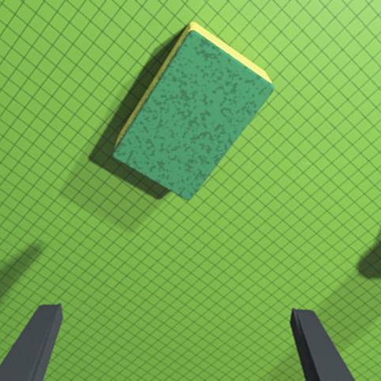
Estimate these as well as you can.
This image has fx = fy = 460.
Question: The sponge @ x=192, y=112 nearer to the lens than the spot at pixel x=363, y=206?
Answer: Yes

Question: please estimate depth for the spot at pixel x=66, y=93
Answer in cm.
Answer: Its depth is about 31.8 cm.

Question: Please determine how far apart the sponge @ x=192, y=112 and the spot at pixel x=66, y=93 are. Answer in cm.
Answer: My estimate is 9.4 cm.

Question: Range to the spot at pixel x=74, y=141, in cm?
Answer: Estimated at 33.5 cm.

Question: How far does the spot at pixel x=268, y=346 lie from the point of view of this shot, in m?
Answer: It's roughly 0.429 m from the lens.

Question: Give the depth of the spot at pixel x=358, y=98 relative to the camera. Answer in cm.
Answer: Roughly 32.2 cm.

